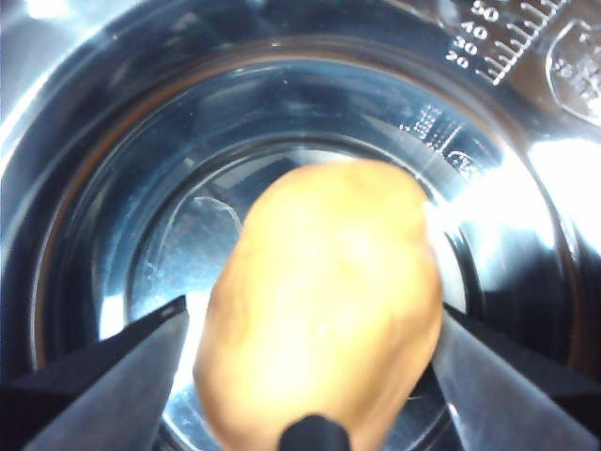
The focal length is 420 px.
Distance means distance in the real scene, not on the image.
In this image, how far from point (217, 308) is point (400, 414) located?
9.6 centimetres

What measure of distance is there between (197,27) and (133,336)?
0.09 metres

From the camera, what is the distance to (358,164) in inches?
4.61

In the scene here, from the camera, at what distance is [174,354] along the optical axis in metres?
0.12

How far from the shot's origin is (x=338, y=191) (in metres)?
0.11

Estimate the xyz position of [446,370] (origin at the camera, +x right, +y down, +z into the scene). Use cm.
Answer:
(3.9, 4.1, 11.8)

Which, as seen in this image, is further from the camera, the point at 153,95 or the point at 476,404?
the point at 153,95

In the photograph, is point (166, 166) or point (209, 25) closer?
point (209, 25)

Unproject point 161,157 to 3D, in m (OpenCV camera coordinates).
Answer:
(-0.055, -0.025, 0.160)

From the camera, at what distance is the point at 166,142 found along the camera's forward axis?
6.20 inches

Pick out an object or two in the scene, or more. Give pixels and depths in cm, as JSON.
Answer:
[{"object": "orange-brown potato", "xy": [324, 291], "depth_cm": 9.4}]

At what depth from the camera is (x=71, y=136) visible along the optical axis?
13.4 cm

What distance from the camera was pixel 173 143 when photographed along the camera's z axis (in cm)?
15.9

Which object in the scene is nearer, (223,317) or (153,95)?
(223,317)

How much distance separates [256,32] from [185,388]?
0.13 meters

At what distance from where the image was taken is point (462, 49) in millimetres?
116

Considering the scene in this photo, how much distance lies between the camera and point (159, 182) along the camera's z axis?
0.17m

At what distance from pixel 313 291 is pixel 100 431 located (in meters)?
0.05
